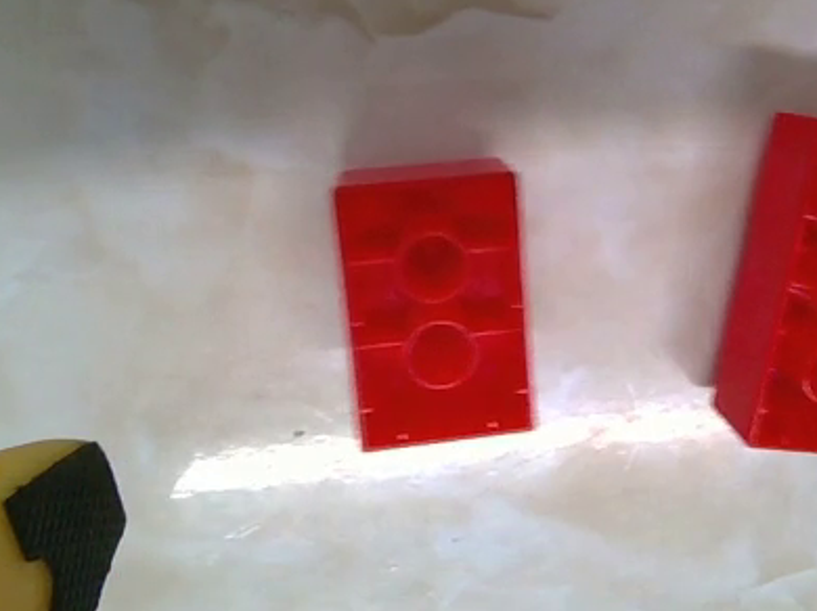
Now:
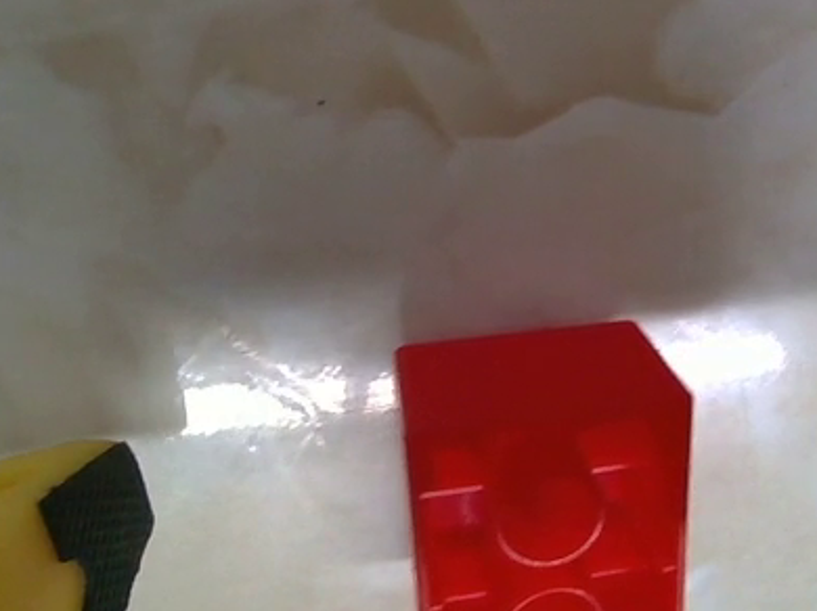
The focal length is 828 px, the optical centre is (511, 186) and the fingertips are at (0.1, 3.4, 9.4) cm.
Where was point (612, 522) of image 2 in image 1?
[477, 271]
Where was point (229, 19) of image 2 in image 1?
out of view
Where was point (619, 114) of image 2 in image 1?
[483, 19]
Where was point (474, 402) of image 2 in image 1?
[378, 185]
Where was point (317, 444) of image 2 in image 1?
[286, 253]
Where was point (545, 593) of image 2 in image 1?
[433, 323]
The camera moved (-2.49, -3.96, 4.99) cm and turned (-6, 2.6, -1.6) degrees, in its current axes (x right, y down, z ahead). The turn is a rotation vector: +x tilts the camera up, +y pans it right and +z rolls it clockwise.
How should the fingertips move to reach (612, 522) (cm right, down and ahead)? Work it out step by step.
Match in image 1: (477, 271)
Lens distortion: small
With the camera's turn undone = (477, 271) rotated by (6, -2.6, 1.6) degrees = (438, 183)
Shift in y = 183 − 522 = -339 px
Pixels from centre = 183 − 186 = -3 px
Depth = (focal length × move down − pixels from centre × move ahead) / shift = (828 × (-3.96) − (-3) × 4.99) / (-339) = (-3278.88 − (-14.97)) / (-339) = -3263.91 / (-339) = 9.6 cm
Right of the camera = (x − centre x) × depth / focal length = (612 − 511) × 9.6 / 828 = 1.2 cm
Down from the camera = (y − centre y) × depth / focal length = (522 − 186) × 9.6 / 828 = 3.9 cm
From the fingertips = (right, down, depth) − fingertips = (1.2, 3.9, 9.6) − (0.1, 3.4, 9.4) = (1.1, 0.5, 0.2) cm
Between the fingers? yes
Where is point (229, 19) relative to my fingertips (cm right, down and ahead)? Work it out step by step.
Match in image 1: out of view, so can't triangulate
Estimated depth ≈ 9.2 cm
Right of the camera = (x − centre x) × depth / focal length = (229 − 511) × 9.2 / 828 = -3.1 cm
Down from the camera = (y − centre y) × depth / focal length = (19 − 186) × 9.2 / 828 = -1.9 cm
From the fingertips = (right, down, depth) − fingertips = (-3.1, -1.9, 9.2) − (0.1, 3.4, 9.4) = (-3.2, -5.3, -0.2) cm
Between the fingers? no
